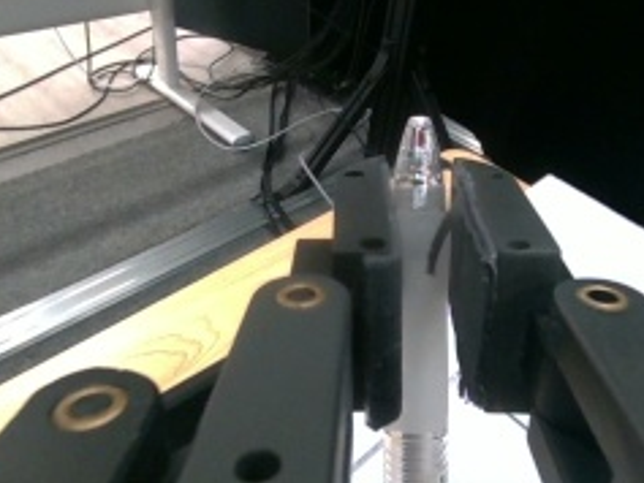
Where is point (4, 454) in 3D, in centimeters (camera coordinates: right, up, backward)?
(-3.1, -2.1, -5.9)

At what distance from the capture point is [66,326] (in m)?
1.145

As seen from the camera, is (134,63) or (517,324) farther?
(134,63)

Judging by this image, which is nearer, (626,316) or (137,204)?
(626,316)

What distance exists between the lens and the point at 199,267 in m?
1.300

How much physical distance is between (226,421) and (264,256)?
1.264 feet

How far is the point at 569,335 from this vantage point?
7.0 cm

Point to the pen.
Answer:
(417, 348)

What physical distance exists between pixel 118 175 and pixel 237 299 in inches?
47.65

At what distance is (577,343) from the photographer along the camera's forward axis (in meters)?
0.068

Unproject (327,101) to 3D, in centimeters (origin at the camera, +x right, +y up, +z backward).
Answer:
(2.3, 44.4, -190.7)

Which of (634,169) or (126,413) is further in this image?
(634,169)

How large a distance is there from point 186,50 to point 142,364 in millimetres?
1872

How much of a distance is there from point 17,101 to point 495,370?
6.169 feet

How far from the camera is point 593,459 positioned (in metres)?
0.073

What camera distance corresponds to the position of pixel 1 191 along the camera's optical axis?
55.92 inches

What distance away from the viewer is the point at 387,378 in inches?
3.40

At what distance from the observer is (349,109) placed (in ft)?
4.813
